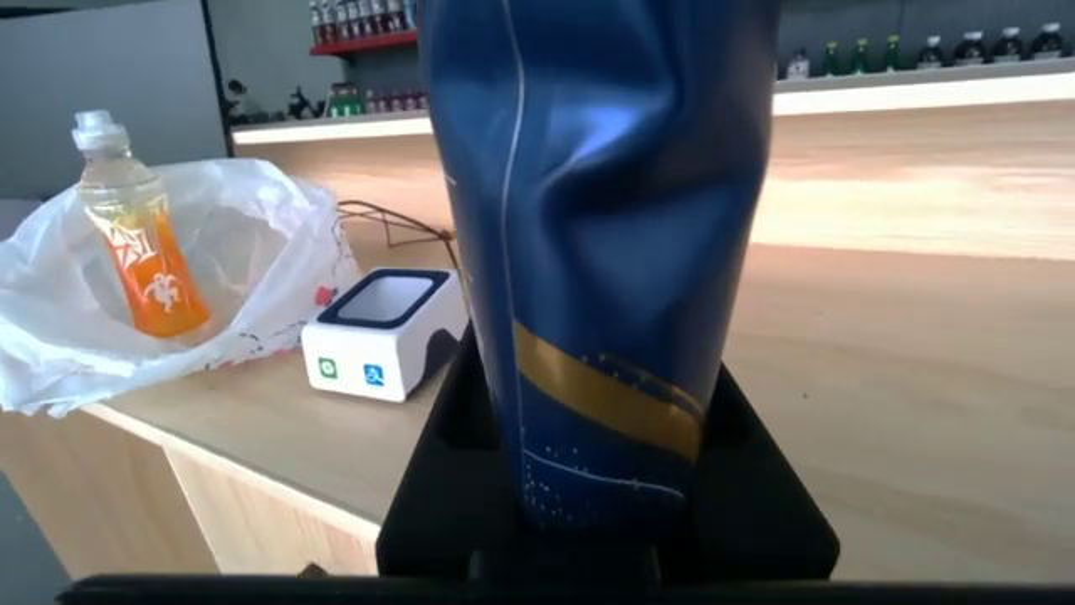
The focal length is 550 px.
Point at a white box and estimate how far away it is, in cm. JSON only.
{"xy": [382, 336], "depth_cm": 40.6}
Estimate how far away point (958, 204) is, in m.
0.47
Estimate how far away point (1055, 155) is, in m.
0.43
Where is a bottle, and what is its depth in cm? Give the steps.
Location: (121, 187)
Edge pixels: (87, 112), (182, 334)
Size in pixels = √((182 − 87)² + (334 − 112)²) = 241 px
True size ≈ 21.6 cm
Depth = focal length × true size ÷ size in pixels = 550 × 21.6 ÷ 241 = 49.3 cm
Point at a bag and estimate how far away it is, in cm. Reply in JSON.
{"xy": [256, 220], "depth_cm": 62.5}
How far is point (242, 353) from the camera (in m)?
0.47
